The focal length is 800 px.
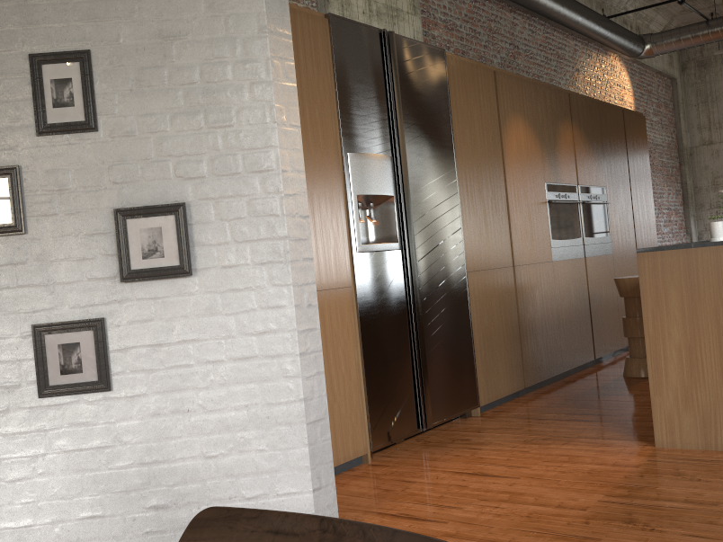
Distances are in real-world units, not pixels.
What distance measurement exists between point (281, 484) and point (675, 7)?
12823mm

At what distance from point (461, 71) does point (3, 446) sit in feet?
15.5

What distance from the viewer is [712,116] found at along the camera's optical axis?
15320 millimetres

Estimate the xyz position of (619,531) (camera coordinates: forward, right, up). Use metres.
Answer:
(3.63, 1.17, -1.18)

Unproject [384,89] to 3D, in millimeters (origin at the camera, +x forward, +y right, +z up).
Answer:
(5787, 166, 1320)

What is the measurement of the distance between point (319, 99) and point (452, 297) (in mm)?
2014

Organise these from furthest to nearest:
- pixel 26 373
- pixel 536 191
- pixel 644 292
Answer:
pixel 536 191 > pixel 644 292 > pixel 26 373

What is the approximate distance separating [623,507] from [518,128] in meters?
4.43

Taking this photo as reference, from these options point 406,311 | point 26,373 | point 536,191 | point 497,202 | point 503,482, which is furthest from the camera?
point 536,191

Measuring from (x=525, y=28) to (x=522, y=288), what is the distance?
4259 mm

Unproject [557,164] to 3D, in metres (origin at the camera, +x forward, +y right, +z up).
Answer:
(8.27, 2.03, 1.11)

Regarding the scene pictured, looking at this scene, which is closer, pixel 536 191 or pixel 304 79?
pixel 304 79

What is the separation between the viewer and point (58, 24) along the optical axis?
3.68m

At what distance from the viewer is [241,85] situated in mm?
3751

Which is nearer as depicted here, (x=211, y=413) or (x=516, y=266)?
(x=211, y=413)

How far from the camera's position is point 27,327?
12.0 feet

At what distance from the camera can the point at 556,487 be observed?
439 centimetres

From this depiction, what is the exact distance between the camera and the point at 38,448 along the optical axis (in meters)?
3.66

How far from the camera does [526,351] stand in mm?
7358

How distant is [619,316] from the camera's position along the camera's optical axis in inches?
370

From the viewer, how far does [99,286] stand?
3693 mm

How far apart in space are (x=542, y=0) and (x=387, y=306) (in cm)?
549

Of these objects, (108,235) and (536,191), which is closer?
(108,235)
